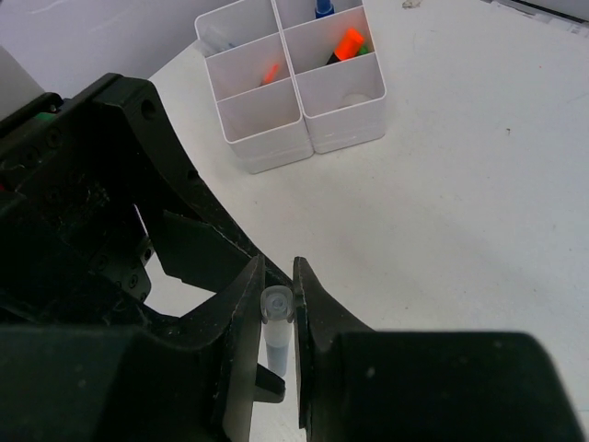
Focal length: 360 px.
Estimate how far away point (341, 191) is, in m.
0.434
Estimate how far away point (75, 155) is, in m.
0.118
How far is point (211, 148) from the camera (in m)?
0.513
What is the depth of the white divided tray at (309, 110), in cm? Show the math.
Actual size ≈ 19.1 cm
Edge pixels: (214, 95), (375, 52)
Apparent size = sqrt((375 - 214)^2 + (95 - 52)^2) = 167 px
Distance from the camera = focal length * actual size / apparent size = 360 * 19.1 / 167 = 41.2 cm
